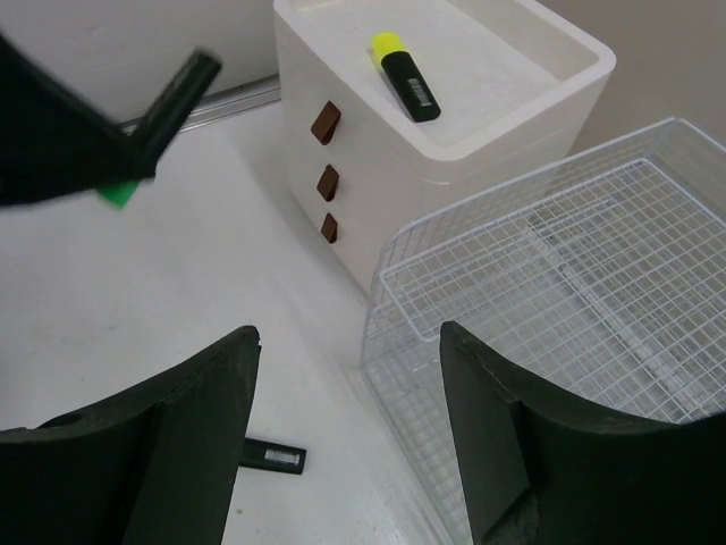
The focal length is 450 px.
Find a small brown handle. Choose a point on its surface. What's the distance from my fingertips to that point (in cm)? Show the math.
Where the fingertips would meet: at (349, 334), depth ≈ 14.9 cm
Small brown handle: at (323, 127), depth ≈ 40.6 cm
Forward = object depth − fingertip depth = 40.6 − 14.9 = 25.7 cm
Right of the fingertips ≈ -3.2 cm
Down from the fingertips ≈ -15.3 cm
Straight-line distance = √(forward² + right² + down²) = √(25.7² + (-3.2)² + (-15.3)²) = 30.1 cm
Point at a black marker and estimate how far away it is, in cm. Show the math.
Pixel: (394, 59)
Edge pixels: (393, 84), (418, 69)
Size in the image = √((418 − 393)² + (84 − 69)²) = 29 px
True size ≈ 2.5 cm
Distance = focal length × true size ÷ size in the image = 450 × 2.5 ÷ 29 = 38.8 cm
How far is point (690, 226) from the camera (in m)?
0.42
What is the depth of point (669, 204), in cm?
42.7
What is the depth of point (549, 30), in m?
0.39
